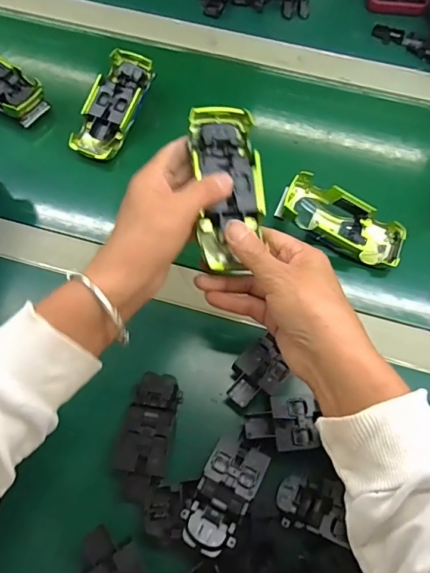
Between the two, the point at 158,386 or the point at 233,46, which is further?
the point at 233,46

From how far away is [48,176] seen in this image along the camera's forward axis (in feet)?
1.898

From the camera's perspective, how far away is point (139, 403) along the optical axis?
1.237ft

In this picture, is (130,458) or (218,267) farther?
(130,458)

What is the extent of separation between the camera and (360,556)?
0.869 ft

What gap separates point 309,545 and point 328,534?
0.095ft

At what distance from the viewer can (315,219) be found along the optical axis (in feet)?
1.534

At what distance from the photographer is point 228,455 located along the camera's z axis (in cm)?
35.0

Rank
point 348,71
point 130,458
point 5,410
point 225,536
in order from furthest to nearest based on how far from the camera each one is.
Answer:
point 348,71, point 130,458, point 225,536, point 5,410

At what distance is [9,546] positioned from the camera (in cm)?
39.8

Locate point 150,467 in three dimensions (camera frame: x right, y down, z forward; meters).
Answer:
(-0.052, 0.147, 0.351)

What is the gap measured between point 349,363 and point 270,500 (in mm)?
158

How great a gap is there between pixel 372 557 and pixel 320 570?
0.085m

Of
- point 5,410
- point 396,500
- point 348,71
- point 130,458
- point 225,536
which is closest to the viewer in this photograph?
point 396,500

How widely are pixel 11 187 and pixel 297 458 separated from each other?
0.451 meters

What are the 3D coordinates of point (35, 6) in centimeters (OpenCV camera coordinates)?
(-25.5, -39.9, 61.7)

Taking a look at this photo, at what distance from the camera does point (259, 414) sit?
367 millimetres

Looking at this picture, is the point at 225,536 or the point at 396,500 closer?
the point at 396,500

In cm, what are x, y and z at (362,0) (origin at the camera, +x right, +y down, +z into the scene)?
(20.5, -39.9, 60.5)

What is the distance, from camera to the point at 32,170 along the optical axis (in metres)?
0.556

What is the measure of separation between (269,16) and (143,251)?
485 mm

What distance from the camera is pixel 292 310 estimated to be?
28.1 cm

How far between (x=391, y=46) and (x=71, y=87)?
43.2 centimetres
